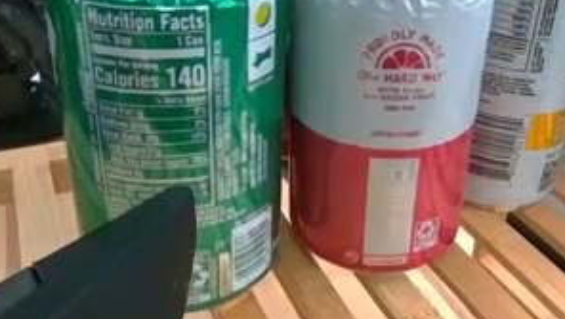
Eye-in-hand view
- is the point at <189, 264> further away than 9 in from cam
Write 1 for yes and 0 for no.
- 0
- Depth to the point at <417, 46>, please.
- about 6.7 in
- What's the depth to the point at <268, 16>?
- about 6.5 in
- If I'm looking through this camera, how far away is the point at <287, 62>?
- about 7.8 in
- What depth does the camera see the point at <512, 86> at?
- about 8.8 in
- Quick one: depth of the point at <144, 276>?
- about 3.4 in
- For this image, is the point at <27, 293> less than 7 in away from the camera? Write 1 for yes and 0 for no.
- 1
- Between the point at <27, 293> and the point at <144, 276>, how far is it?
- about 0.7 in
